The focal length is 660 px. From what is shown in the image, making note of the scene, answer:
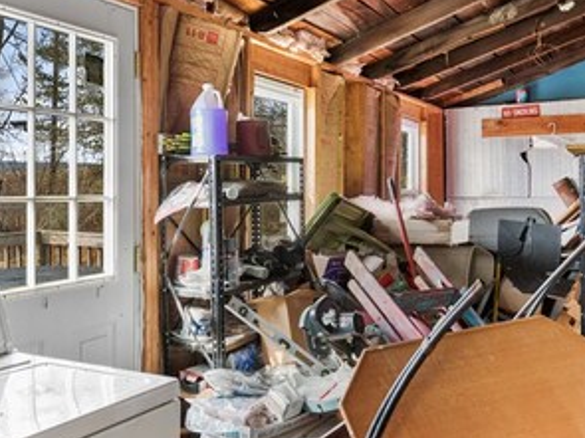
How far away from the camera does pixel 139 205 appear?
9.18ft

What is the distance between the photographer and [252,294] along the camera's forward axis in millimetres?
3262

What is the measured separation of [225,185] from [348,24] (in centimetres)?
185

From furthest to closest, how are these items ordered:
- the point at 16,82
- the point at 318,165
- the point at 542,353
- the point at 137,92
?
the point at 318,165
the point at 137,92
the point at 16,82
the point at 542,353

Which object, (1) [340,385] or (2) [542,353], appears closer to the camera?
(2) [542,353]

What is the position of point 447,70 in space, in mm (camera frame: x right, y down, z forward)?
(1323, -1279, 5647)

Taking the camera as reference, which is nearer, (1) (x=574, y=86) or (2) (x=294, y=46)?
(2) (x=294, y=46)

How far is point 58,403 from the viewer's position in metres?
1.18

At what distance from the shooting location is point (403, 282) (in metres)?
3.69

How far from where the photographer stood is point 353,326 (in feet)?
9.40

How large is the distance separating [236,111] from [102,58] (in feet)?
3.01

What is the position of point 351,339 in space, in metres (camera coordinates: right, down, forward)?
(0.26, 0.53, 2.93)

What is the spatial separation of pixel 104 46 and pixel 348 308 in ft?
5.06

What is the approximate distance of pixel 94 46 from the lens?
2606 mm

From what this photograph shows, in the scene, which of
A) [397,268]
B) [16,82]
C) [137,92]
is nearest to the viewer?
[16,82]

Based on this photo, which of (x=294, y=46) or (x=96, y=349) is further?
(x=294, y=46)

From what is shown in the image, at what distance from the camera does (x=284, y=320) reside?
3.06 m

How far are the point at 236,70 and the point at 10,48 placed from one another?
1357mm

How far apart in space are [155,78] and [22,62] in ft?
2.07

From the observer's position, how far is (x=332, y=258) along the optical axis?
3.44 metres

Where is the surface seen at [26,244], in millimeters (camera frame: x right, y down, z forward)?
(-954, 91, 2345)

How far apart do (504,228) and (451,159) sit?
3328mm

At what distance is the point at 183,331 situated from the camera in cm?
295
